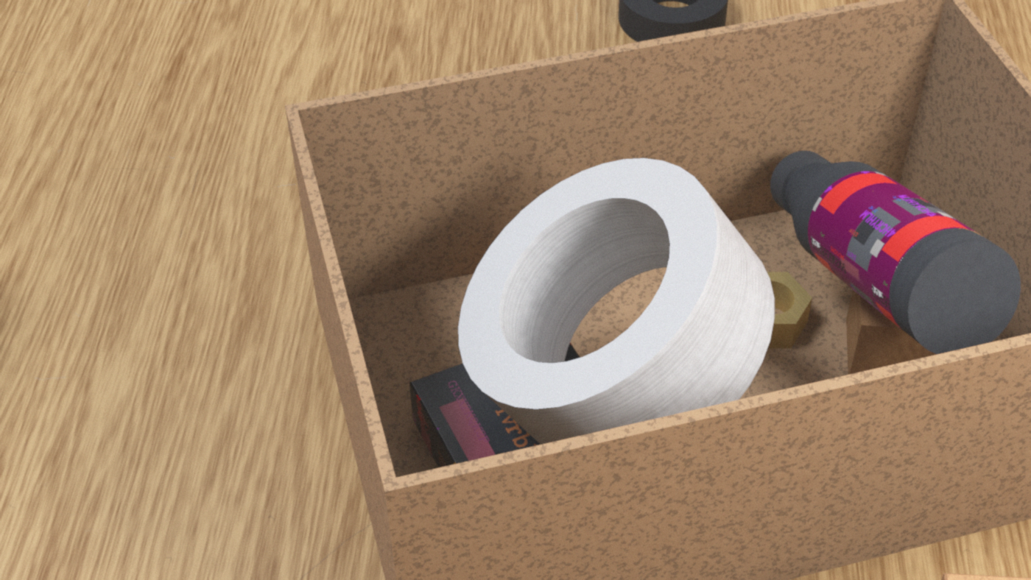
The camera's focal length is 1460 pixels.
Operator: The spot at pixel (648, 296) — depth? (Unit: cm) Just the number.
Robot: 68.3
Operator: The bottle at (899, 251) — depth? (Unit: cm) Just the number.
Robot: 55.7
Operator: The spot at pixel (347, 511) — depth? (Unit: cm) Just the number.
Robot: 60.6
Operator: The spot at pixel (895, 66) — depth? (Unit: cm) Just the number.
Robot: 67.1
